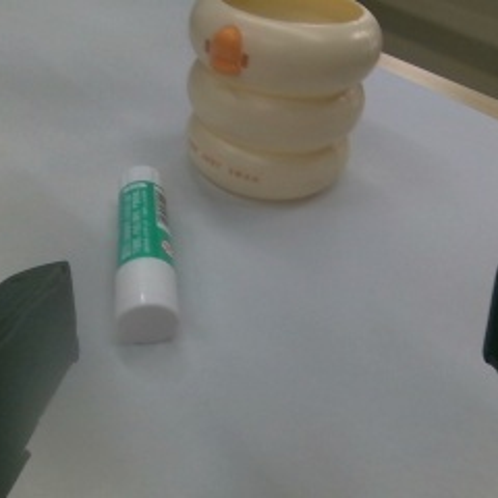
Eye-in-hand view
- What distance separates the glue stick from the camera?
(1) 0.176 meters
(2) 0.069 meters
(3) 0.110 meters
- 1
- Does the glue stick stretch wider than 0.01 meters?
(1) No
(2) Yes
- 2
